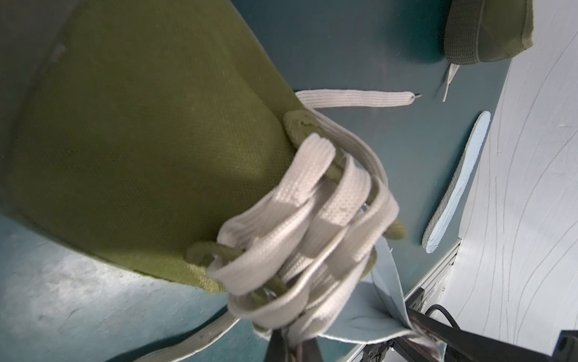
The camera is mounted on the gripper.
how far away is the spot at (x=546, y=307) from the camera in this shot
It's roughly 528 mm from the lens.
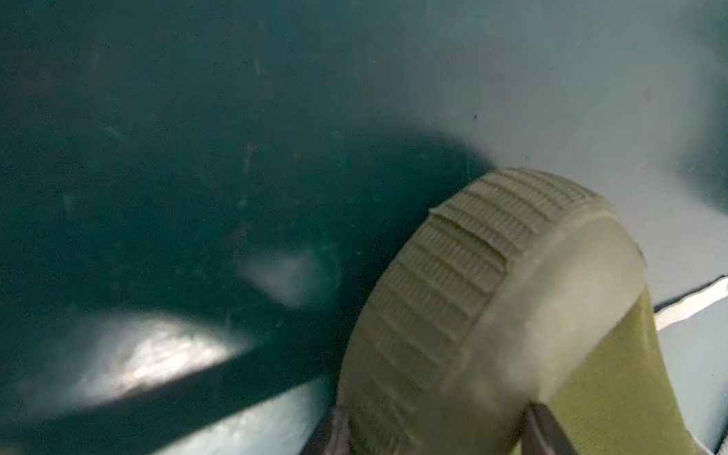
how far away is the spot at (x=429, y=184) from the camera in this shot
It's roughly 108 mm from the lens.
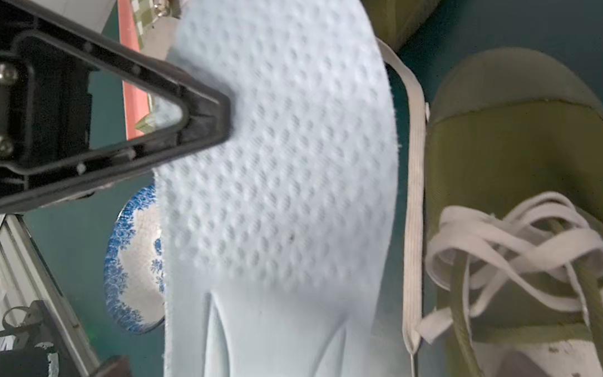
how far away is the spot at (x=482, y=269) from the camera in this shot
It's roughly 157 mm from the lens.
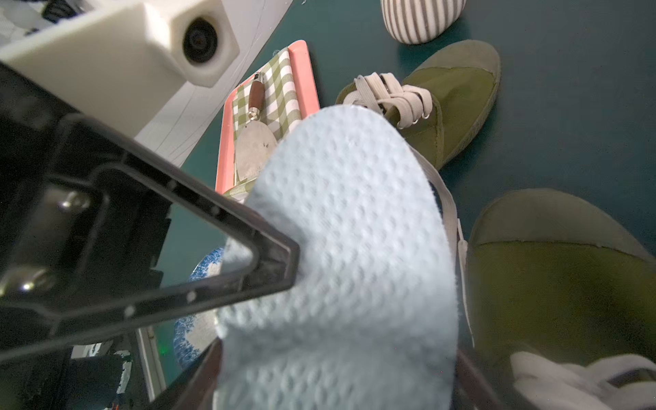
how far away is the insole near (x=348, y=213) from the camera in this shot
It's roughly 77 mm from the lens.
